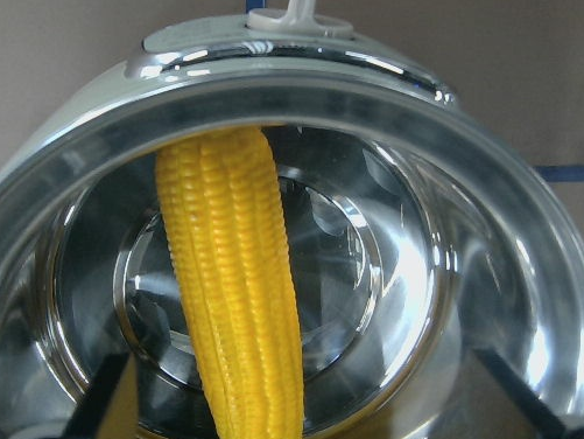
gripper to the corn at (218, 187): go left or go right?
Measured against the claw, the corn at (218, 187) lies left.
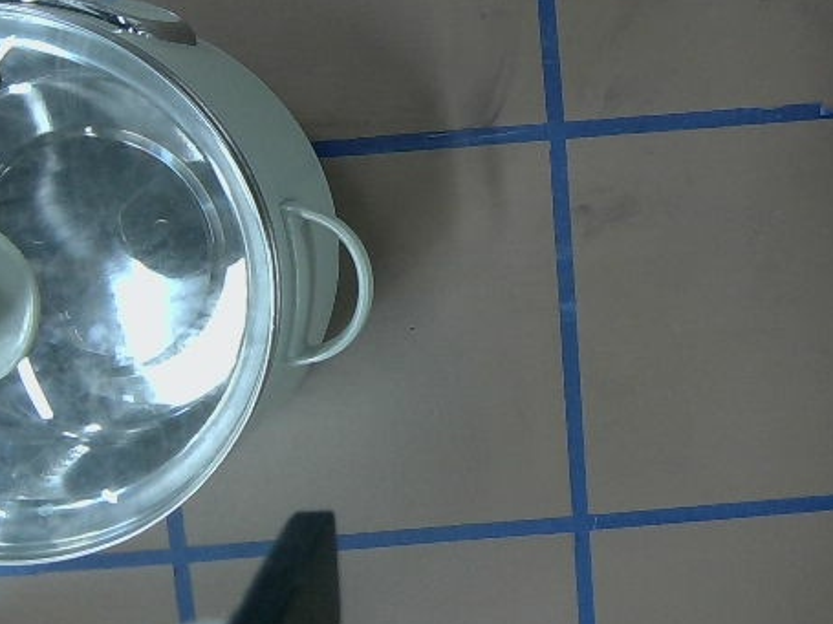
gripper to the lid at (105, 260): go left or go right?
Measured against the claw, the lid at (105, 260) lies left.
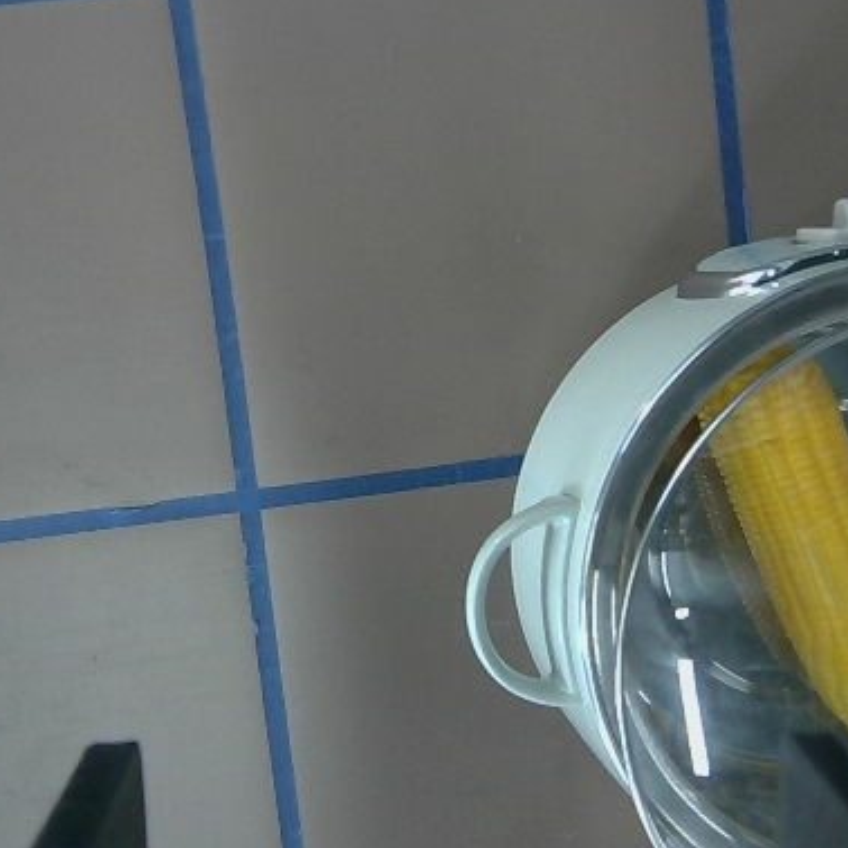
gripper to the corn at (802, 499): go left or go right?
Measured against the claw, the corn at (802, 499) lies right.
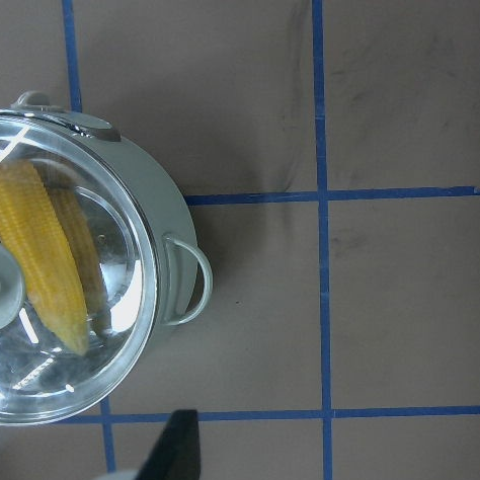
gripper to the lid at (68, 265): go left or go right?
Measured against the claw, the lid at (68, 265) lies left.
